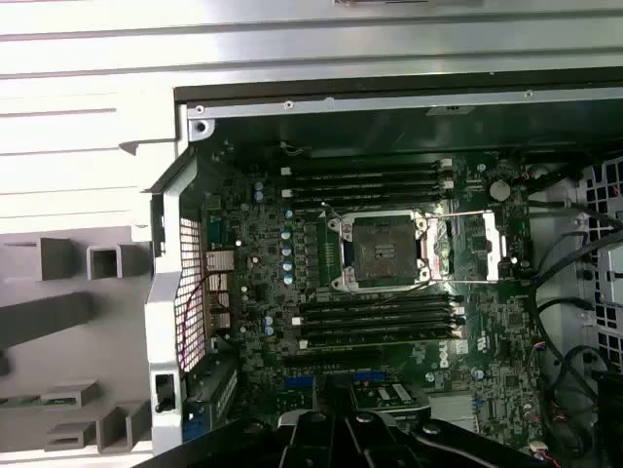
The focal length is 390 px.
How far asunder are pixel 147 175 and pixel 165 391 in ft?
0.393

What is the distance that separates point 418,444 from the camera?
105mm

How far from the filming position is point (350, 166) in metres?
0.365

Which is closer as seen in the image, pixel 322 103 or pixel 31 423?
pixel 322 103

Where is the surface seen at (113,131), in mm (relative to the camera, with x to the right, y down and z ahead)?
(-196, -107, 380)

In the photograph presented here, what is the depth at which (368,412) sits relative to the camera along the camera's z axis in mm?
124

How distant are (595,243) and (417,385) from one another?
0.633 ft

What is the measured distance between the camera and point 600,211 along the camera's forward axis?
1.188ft

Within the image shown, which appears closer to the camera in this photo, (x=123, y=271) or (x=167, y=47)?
(x=123, y=271)

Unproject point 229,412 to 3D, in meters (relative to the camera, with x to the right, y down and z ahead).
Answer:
(-0.067, 0.143, 0.318)

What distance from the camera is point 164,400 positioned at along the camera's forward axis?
0.209 meters

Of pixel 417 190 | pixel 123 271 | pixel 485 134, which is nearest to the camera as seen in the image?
pixel 485 134

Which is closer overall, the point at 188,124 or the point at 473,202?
the point at 188,124

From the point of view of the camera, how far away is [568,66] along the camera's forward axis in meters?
0.387

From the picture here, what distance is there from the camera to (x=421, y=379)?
1.188ft

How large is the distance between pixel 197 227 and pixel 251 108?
0.135 meters

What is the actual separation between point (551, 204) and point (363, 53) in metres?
0.243

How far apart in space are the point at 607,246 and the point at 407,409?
0.205m

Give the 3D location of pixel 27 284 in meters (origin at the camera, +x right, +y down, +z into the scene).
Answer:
(-0.274, 0.043, 0.369)

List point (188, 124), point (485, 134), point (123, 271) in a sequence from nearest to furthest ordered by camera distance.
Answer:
point (188, 124) → point (485, 134) → point (123, 271)

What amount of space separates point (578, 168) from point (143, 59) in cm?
44.5

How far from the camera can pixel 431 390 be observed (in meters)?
0.362

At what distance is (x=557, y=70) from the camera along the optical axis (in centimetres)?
21.9
